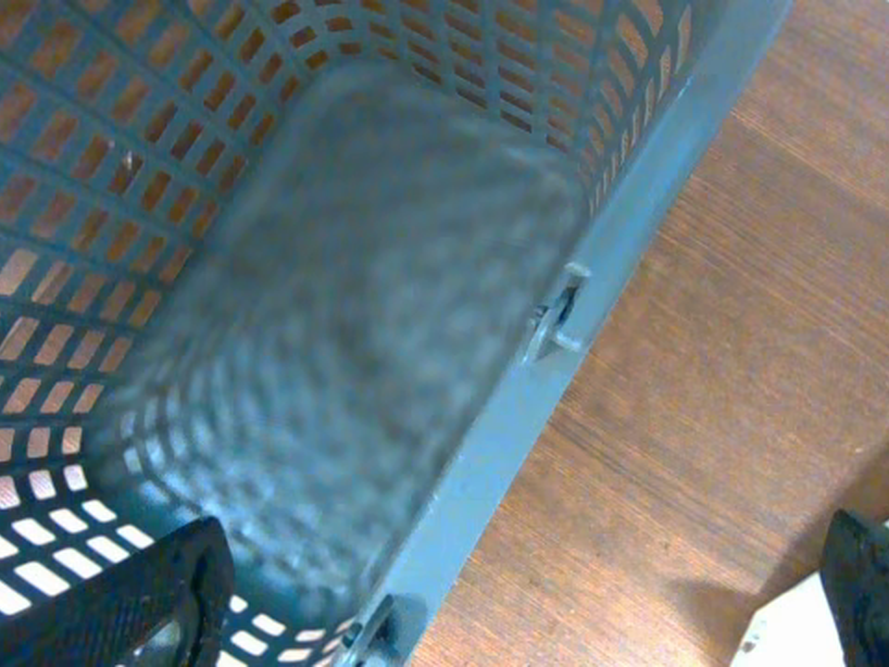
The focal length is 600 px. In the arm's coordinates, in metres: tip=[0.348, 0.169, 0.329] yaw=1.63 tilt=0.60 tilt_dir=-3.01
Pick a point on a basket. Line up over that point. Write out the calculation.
Basket: pixel (300, 204)
Spot straight below the gripper: (552, 451)
Gap right in the picture ≈ -0.179 m
Gap up in the picture ≈ 0.171 m
Picture right, in the arm's axes = (cos(yaw), sin(yaw)) = (cos(1.63), sin(1.63)) = (-0.059, 0.998)
Picture up, in the arm's axes = (-sin(yaw), cos(yaw)) = (-0.998, -0.059)
Move = gap right × picture right + gap up × picture up = -0.179 × (-0.059, 0.998) + 0.171 × (-0.998, -0.059) = (-0.160, -0.189) m
New position = tip + move = (0.348, 0.169) + (-0.160, -0.189) = (0.188, -0.020) m
Length of the move = √((-0.160)² + (-0.189)²) = 0.248 m
Already lined up (within 0.02 m)? 0.248 ≥ 0.02, so no
